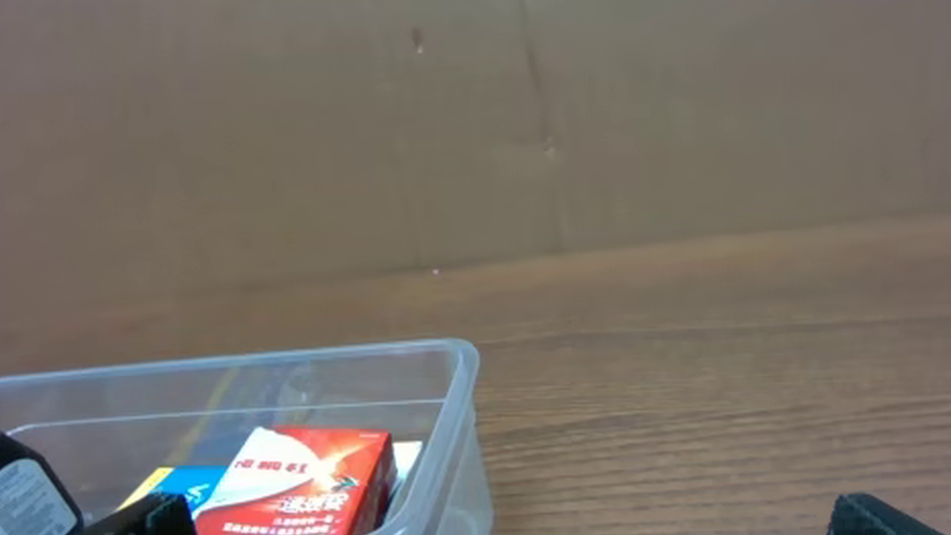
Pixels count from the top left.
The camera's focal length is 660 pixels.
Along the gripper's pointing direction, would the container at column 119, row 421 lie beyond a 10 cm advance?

yes

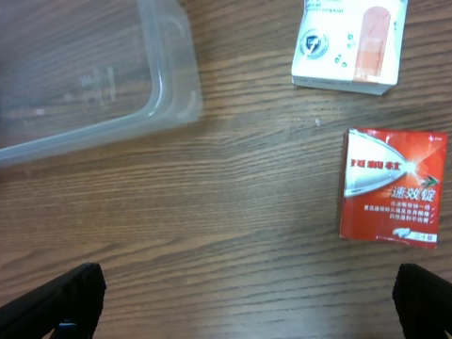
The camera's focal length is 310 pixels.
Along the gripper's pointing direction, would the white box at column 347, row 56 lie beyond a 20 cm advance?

no

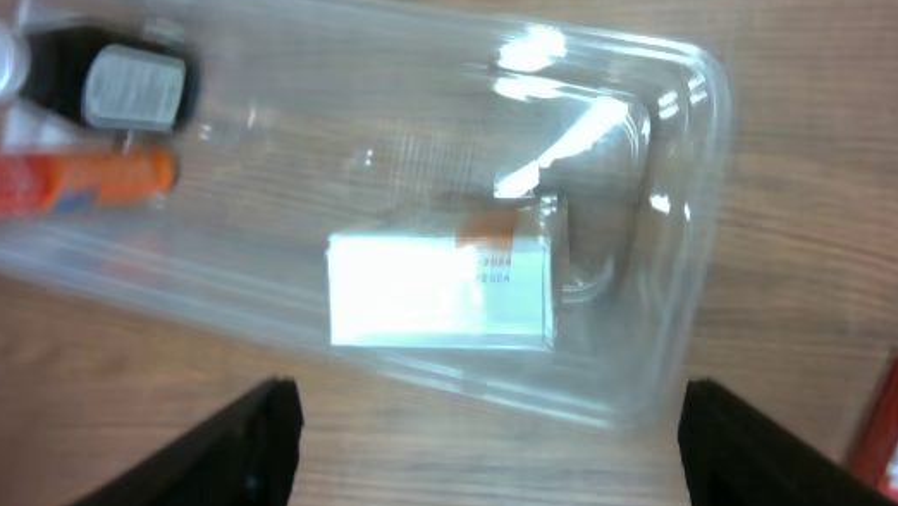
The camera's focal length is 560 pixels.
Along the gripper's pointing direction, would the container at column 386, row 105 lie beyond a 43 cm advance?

no

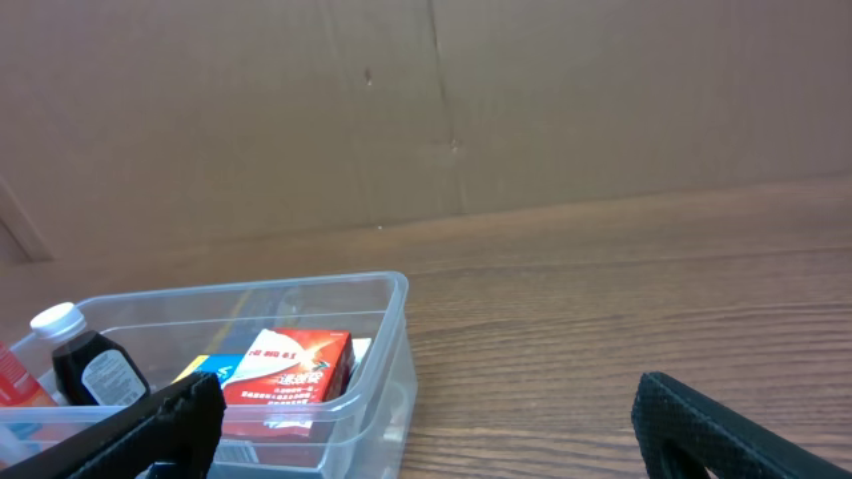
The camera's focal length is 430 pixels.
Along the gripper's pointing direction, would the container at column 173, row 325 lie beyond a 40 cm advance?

no

